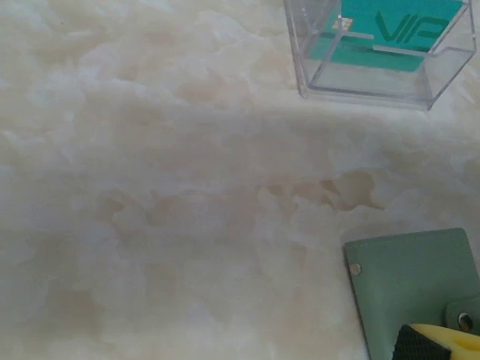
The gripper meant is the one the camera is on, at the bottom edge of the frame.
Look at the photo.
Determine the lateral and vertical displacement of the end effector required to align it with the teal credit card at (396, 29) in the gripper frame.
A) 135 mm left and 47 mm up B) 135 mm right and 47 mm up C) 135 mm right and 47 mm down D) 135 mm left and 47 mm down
B) 135 mm right and 47 mm up
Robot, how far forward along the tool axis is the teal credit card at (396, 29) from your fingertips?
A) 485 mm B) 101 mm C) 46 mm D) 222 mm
D) 222 mm
